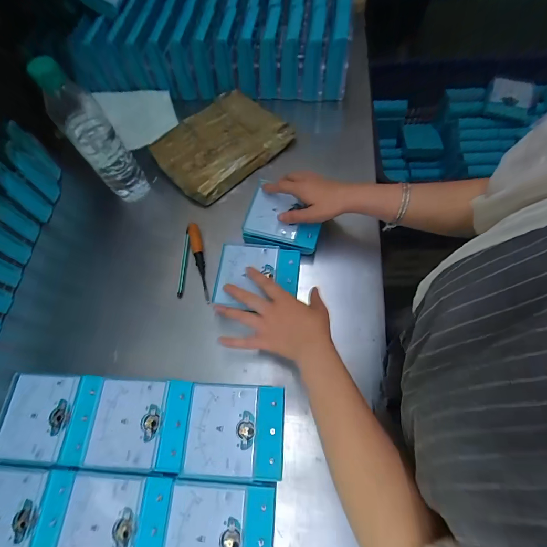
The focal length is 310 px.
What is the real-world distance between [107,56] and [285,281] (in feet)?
1.81

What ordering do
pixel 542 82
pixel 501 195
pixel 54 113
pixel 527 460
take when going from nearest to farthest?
pixel 527 460 → pixel 501 195 → pixel 54 113 → pixel 542 82

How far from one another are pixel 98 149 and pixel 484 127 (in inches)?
35.23

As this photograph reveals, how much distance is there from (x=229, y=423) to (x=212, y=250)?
252 mm

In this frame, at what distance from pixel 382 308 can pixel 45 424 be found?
1.509 ft

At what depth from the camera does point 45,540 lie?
32.9 cm

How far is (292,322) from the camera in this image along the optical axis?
1.190ft

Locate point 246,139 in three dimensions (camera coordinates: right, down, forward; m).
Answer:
(-0.049, -0.240, 0.550)

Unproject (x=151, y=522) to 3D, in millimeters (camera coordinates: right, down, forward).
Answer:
(-132, 269, 330)

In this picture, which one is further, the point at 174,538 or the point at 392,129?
the point at 392,129

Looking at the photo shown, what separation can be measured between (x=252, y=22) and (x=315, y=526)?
851 millimetres

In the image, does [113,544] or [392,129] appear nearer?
[113,544]

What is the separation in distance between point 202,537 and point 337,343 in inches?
10.44

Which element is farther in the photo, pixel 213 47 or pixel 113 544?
pixel 213 47

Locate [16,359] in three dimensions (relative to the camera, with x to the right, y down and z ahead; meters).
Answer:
(-0.404, 0.135, 0.479)

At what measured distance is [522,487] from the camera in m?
0.13

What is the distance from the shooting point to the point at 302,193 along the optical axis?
1.419 feet

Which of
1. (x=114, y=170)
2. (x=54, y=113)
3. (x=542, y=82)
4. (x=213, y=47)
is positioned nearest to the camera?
(x=54, y=113)

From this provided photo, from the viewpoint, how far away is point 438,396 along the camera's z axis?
0.19 metres

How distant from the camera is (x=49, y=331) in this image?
0.52 metres

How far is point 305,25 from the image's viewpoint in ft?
1.98

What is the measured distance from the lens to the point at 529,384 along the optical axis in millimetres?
148

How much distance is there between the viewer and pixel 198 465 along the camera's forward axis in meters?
0.34
